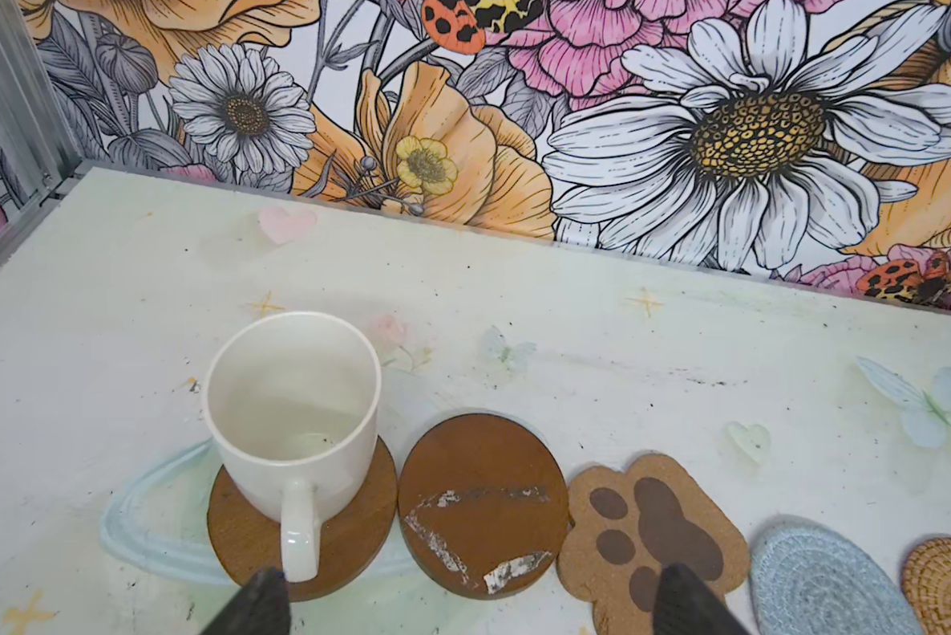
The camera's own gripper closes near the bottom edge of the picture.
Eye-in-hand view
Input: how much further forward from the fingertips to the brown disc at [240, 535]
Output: about 156 mm
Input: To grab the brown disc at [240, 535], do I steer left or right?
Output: left
